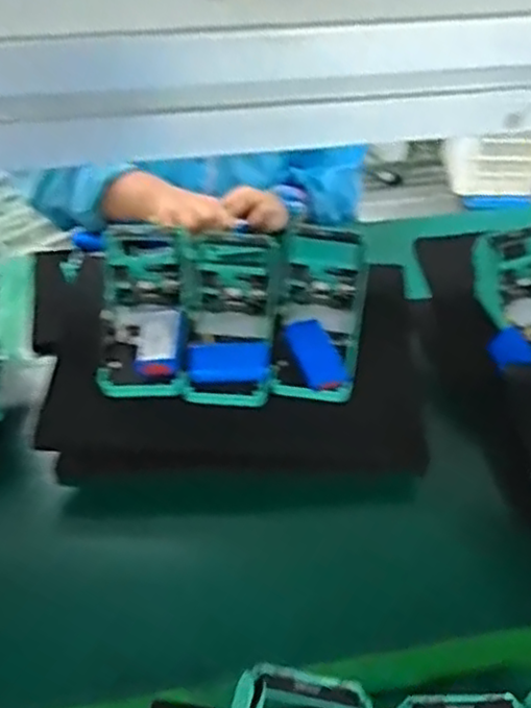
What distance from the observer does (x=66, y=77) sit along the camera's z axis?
282mm

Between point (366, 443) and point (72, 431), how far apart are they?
0.28 m

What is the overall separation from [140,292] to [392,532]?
0.35m

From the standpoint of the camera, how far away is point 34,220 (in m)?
2.21

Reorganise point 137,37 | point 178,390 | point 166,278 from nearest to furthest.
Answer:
point 137,37, point 178,390, point 166,278

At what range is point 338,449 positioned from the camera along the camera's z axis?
0.70 meters

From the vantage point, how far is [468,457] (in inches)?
26.21

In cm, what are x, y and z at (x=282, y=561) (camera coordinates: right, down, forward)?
(1.8, 22.1, 71.6)

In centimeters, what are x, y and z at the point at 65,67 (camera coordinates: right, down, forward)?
(-6.7, -9.4, 27.9)

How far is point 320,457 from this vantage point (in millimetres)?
708

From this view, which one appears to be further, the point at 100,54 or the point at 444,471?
the point at 444,471

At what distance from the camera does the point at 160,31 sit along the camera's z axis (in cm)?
27.6

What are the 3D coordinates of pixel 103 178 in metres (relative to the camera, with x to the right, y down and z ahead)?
(-0.198, -0.205, 0.976)

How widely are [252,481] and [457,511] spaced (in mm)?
210

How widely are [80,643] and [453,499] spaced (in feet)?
1.32

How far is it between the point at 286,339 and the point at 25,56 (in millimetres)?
410

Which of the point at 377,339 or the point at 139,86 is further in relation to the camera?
the point at 377,339

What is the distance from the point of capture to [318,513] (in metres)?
0.71

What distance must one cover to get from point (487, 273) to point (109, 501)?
17.47 inches

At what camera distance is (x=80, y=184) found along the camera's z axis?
969 mm

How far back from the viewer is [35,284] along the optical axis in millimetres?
961

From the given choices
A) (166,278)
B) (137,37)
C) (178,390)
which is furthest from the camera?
(166,278)

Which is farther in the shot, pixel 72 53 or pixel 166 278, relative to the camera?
pixel 166 278
